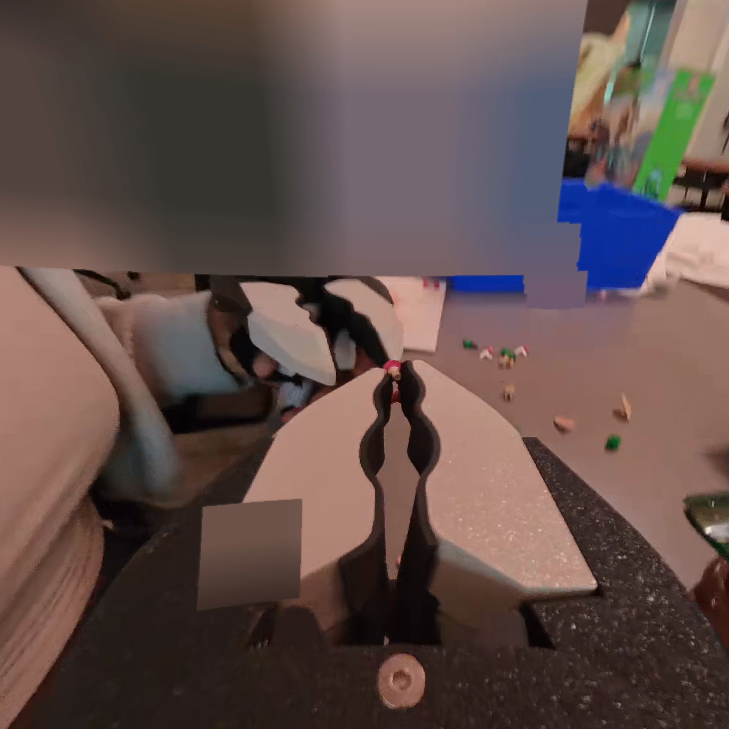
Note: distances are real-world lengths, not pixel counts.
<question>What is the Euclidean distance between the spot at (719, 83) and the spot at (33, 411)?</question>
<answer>roughly 681 cm</answer>
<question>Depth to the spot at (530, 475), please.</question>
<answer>roughly 8 cm</answer>
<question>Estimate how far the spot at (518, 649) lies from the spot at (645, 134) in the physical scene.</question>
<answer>roughly 107 cm</answer>
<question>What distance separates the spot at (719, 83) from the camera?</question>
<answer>roughly 451 cm</answer>
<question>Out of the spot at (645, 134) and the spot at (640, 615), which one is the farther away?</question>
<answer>the spot at (645, 134)</answer>
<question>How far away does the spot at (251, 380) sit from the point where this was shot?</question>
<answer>roughly 33 cm</answer>
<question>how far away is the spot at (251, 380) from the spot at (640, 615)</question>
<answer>roughly 30 cm</answer>
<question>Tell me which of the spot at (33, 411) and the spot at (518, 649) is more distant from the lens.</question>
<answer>the spot at (33, 411)</answer>
